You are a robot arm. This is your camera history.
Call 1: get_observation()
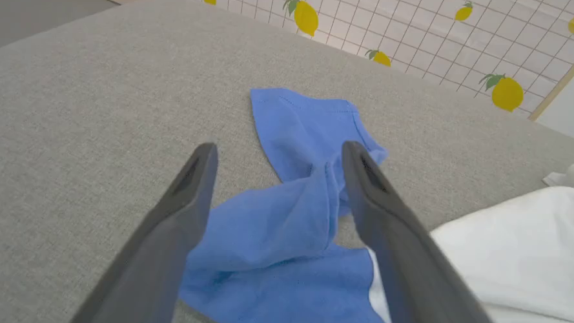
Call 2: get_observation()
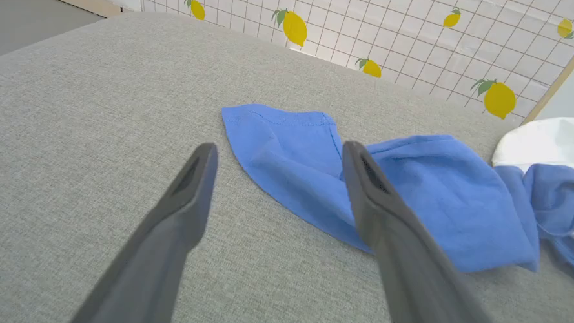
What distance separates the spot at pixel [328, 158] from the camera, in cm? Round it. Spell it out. Twenty-six centimetres
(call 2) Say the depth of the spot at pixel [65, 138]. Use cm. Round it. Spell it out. Twenty-four centimetres
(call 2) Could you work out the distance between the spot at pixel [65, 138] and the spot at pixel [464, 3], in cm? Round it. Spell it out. Eighty-seven centimetres
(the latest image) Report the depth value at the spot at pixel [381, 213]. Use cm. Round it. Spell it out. Nine centimetres
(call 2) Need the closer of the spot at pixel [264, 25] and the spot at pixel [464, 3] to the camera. The spot at pixel [464, 3]
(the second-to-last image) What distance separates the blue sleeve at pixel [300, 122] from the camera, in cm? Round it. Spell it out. Twenty-seven centimetres
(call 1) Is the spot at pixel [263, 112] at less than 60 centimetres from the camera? Yes
